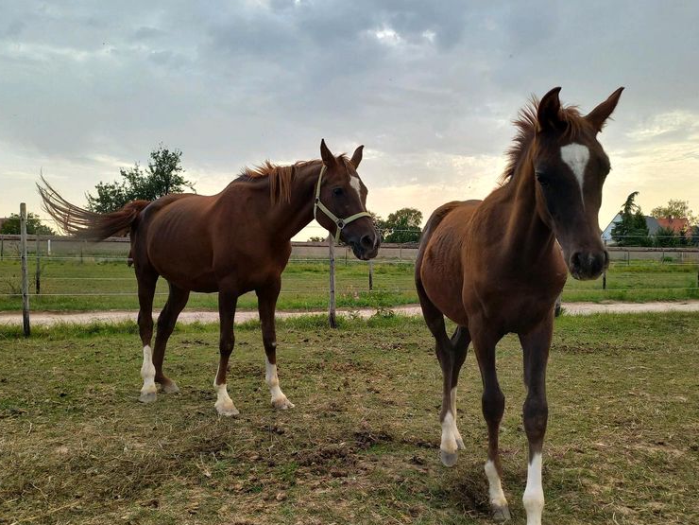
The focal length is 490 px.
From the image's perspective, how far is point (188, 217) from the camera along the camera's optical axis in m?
5.15

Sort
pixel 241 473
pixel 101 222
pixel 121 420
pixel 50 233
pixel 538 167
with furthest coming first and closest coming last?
pixel 50 233
pixel 101 222
pixel 121 420
pixel 241 473
pixel 538 167

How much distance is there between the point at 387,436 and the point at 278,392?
1.30 m

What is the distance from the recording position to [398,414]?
14.7 feet

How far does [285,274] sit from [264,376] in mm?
17827

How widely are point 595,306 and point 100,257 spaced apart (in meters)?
11.9

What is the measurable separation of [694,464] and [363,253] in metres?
2.88

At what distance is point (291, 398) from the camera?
16.4 ft

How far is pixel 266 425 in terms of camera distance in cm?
420

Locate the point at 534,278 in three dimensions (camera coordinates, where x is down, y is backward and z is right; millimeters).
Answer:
(88, -2619, 1006)

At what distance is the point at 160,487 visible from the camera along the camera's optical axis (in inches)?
121

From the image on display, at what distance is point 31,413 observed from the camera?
4452 millimetres

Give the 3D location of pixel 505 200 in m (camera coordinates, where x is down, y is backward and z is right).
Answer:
(-0.36, -2.82, 0.91)

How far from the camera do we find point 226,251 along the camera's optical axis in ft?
15.2

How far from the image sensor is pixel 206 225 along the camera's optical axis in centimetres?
493

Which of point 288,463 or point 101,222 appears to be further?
point 101,222

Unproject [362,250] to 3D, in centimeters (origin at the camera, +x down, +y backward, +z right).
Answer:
(-10, -413, 11)

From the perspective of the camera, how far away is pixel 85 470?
328cm

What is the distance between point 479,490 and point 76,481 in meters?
2.57

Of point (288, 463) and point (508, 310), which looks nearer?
point (508, 310)

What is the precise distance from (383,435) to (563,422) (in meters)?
1.63

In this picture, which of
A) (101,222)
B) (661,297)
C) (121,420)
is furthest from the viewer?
(661,297)

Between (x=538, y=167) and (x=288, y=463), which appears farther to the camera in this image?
(x=288, y=463)
